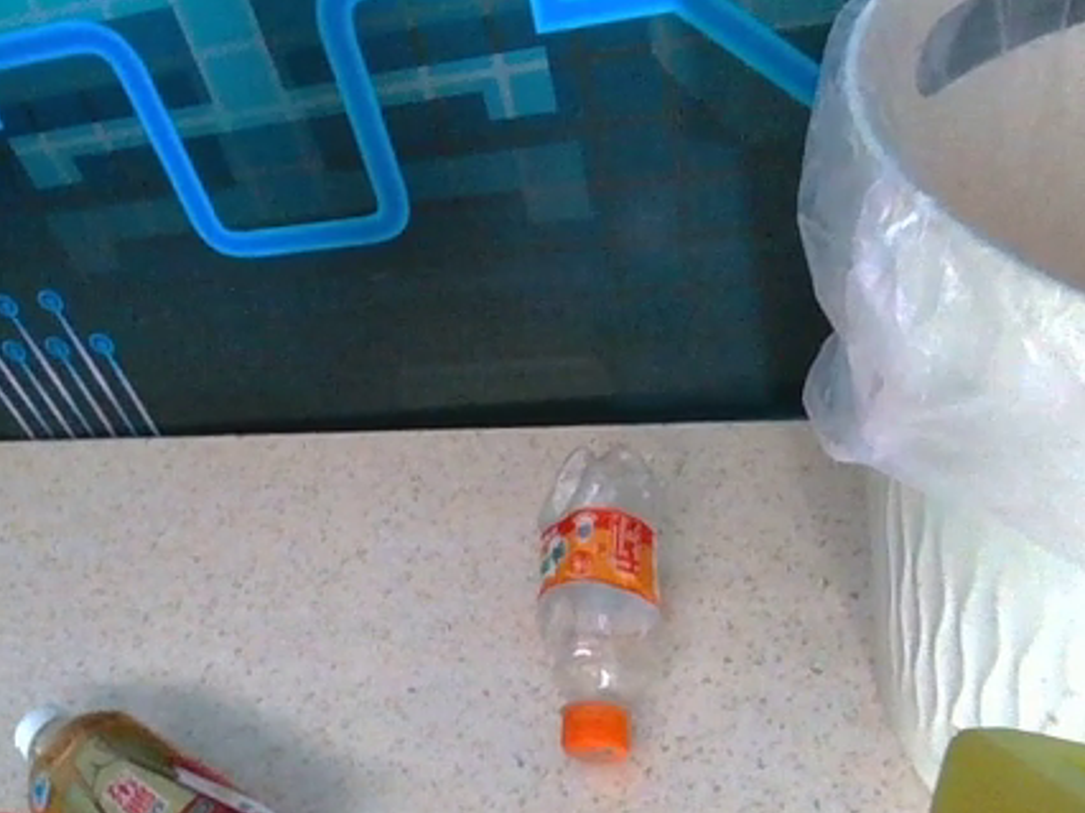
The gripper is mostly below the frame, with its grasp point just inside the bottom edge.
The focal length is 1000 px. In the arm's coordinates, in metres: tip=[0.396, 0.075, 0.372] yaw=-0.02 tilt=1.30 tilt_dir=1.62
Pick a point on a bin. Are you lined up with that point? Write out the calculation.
Bin: pixel (1055, 375)
Going straight down, the gripper lands: below the picture
Error right in the picture ~ 0.113 m
Error up in the picture ~ 0.108 m
Picture right, in the arm's axes = (cos(yaw), sin(yaw)) = (cos(-0.02), sin(-0.02)) = (1.000, -0.020)
Picture up, in the arm's axes = (-sin(yaw), cos(yaw)) = (0.020, 1.000)
Move = error right * picture right + error up * picture up = 0.113 * (1.000, -0.020) + 0.108 * (0.020, 1.000) = (0.115, 0.106) m
Target = tip + move = (0.396, 0.075) + (0.115, 0.106) = (0.511, 0.181) m
Distance to move = sqrt(0.115**2 + 0.106**2) = 0.156 m
Lined up (within 0.02 m)? 0.156 >= 0.02, so no
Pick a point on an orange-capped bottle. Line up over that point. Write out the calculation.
Orange-capped bottle: pixel (597, 600)
Going straight down, the gripper lands: below the picture
Error right in the picture ~ 0.001 m
Error up in the picture ~ 0.239 m
Picture right, in the arm's axes = (cos(yaw), sin(yaw)) = (cos(-0.02), sin(-0.02)) = (1.000, -0.020)
Picture up, in the arm's axes = (-sin(yaw), cos(yaw)) = (0.020, 1.000)
Move = error right * picture right + error up * picture up = 0.001 * (1.000, -0.020) + 0.239 * (0.020, 1.000) = (0.006, 0.239) m
Target = tip + move = (0.396, 0.075) + (0.006, 0.239) = (0.402, 0.314) m
Distance to move = sqrt(0.006**2 + 0.239**2) = 0.239 m
Lined up already (within 0.02 m)? 0.239 >= 0.02, so no
